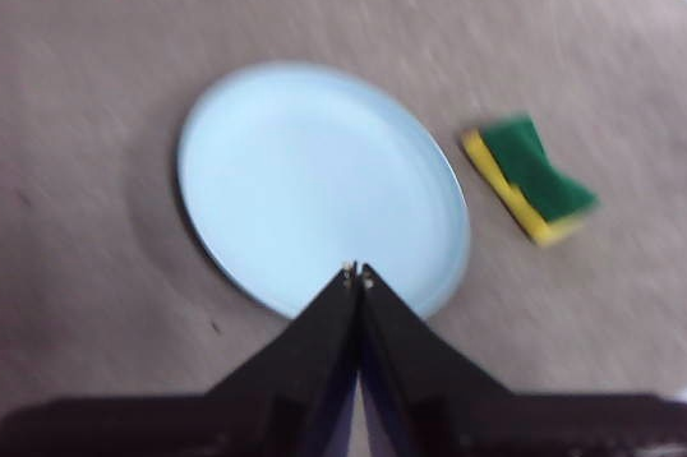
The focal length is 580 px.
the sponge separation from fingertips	34.9 cm
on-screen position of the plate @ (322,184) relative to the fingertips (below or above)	Above
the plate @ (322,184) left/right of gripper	Left
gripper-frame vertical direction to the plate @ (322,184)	Down
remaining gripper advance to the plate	25.7 cm
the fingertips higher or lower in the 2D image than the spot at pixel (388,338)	Higher
